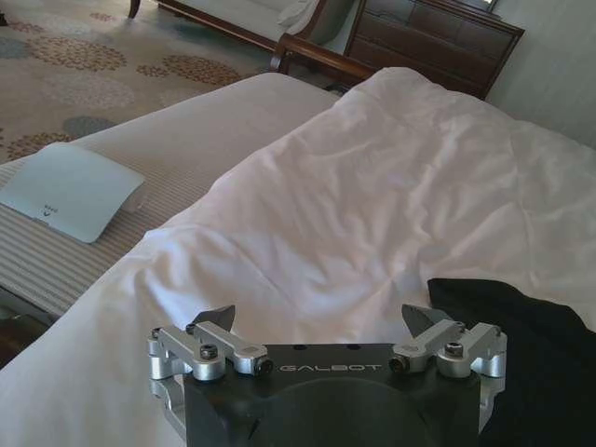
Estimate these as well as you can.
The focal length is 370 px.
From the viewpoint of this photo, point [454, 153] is 0.86 m away.
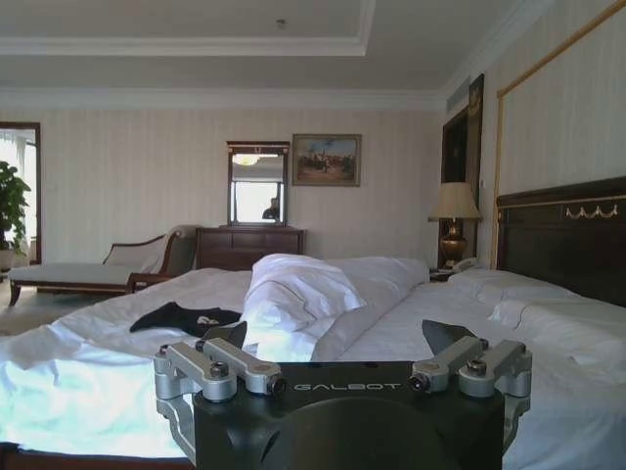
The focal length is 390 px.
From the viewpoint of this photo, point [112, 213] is 4.45 m away.
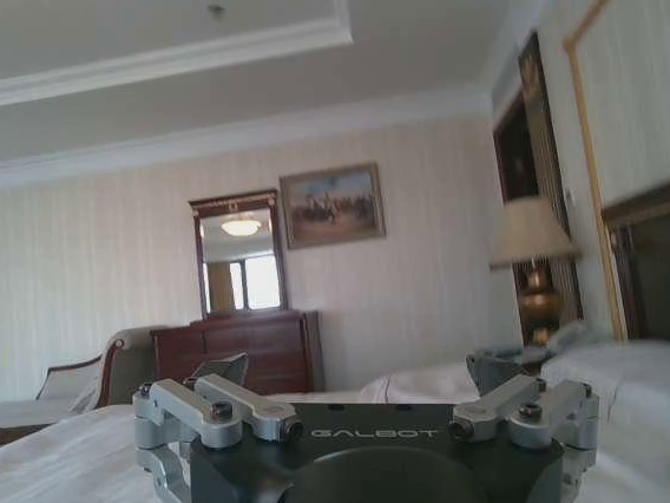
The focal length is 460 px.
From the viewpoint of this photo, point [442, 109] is 3.55 m away.
